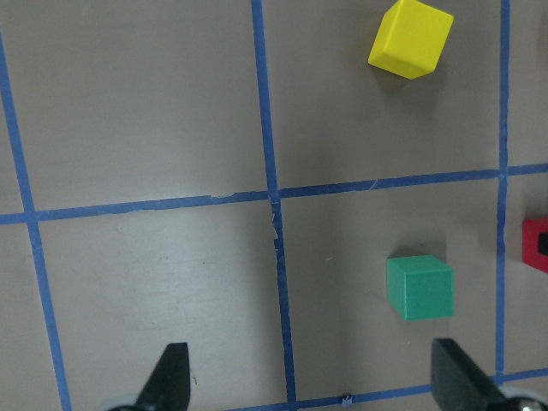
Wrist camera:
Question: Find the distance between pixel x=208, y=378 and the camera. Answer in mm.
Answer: Estimated at 427mm.

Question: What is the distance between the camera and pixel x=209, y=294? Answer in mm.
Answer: That's 412mm.

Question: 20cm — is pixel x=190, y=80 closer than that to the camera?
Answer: no

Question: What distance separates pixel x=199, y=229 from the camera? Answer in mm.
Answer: Maybe 400mm.

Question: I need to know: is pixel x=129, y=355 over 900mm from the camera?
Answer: no

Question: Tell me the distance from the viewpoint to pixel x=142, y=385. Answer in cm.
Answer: The depth is 42.3cm.

